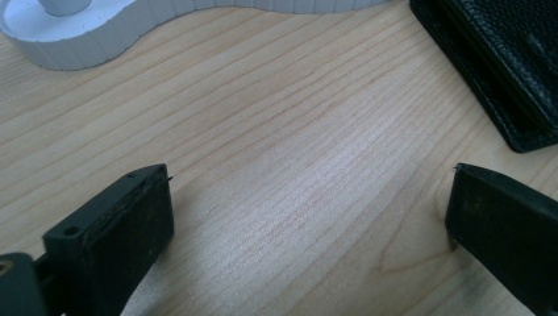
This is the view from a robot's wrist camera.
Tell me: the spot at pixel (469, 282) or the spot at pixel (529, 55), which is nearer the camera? the spot at pixel (469, 282)
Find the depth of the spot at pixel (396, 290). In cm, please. 8.5 centimetres
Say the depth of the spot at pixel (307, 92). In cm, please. 12.0 centimetres
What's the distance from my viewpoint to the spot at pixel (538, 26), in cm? 11.4 centimetres
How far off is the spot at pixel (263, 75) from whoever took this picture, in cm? 12.4 centimetres
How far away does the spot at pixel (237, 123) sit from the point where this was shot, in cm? 11.3 centimetres
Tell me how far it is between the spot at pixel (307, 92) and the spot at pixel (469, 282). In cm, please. 8.6 centimetres
